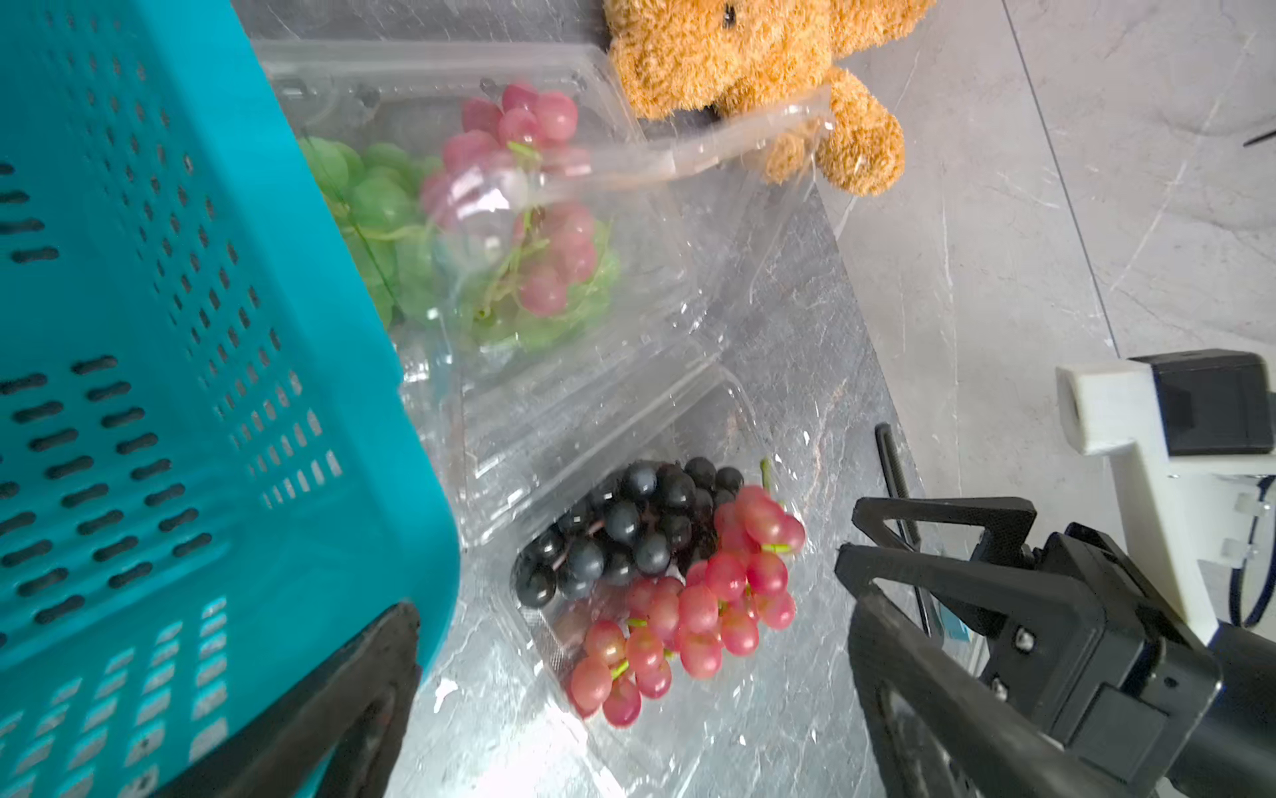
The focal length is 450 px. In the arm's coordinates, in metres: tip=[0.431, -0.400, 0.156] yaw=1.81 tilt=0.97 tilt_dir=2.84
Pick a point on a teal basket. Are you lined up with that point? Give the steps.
Teal basket: at (223, 508)
Where the gripper would land if lowered straight down: (454, 585)
Offset right in the picture ~ -0.083 m
Offset up in the picture ~ 0.028 m
Picture right, in the arm's axes = (cos(yaw), sin(yaw)) = (cos(1.81), sin(1.81)) = (-0.237, 0.972)
Picture up, in the arm's axes = (-sin(yaw), cos(yaw)) = (-0.972, -0.237)
Move = offset right * picture right + offset up * picture up = -0.083 * (-0.237, 0.972) + 0.028 * (-0.972, -0.237) = (-0.008, -0.087) m
New position = tip + move = (0.431, -0.400) + (-0.008, -0.087) = (0.423, -0.487) m
Distance to move = sqrt((-0.008)**2 + (-0.087)**2) = 0.087 m
Lined up (within 0.02 m)? 0.087 >= 0.02, so no
